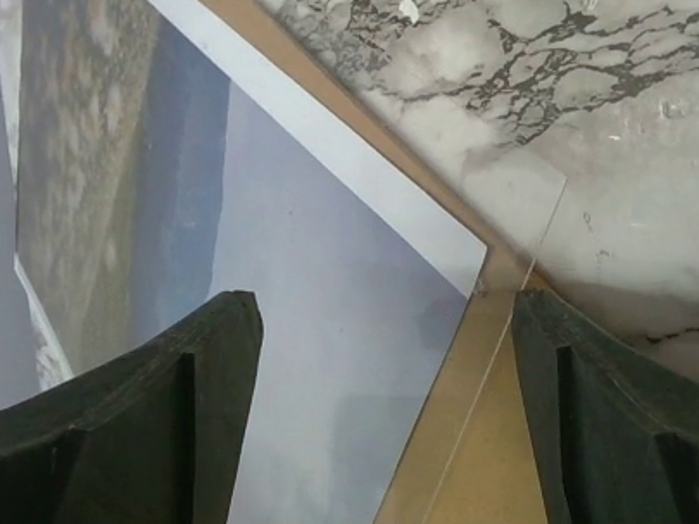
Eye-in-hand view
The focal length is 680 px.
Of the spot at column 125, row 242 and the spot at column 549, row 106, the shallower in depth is the spot at column 549, row 106.
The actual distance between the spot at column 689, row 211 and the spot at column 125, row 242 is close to 29.0 cm.
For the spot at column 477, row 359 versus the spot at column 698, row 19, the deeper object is the spot at column 477, row 359.
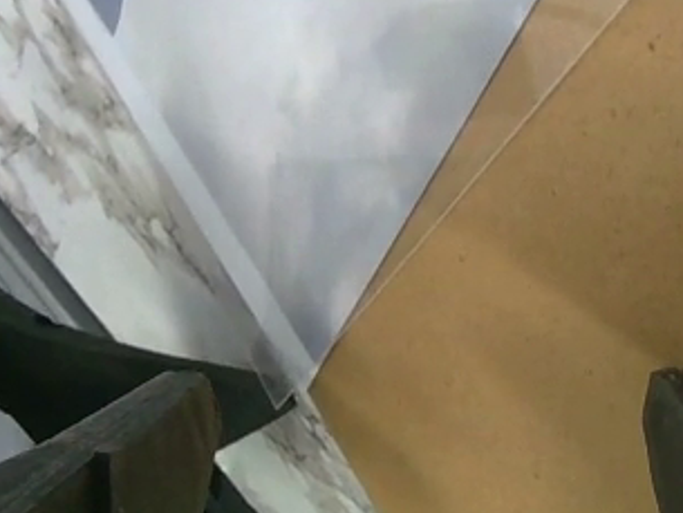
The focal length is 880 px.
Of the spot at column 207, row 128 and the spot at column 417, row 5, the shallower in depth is the spot at column 417, row 5.
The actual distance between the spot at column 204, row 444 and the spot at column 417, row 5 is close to 9.3 cm.
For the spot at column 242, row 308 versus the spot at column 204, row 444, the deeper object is the spot at column 242, row 308.
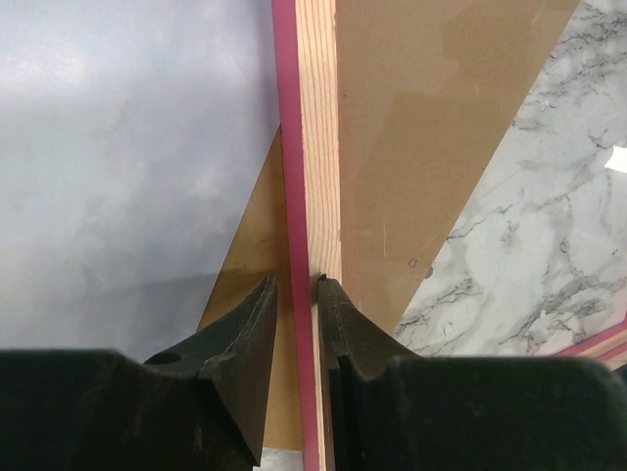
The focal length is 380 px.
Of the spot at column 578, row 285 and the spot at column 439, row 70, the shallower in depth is the spot at column 439, row 70.
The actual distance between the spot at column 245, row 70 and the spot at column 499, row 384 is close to 13.4 cm.
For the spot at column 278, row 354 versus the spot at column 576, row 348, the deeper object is the spot at column 576, row 348.
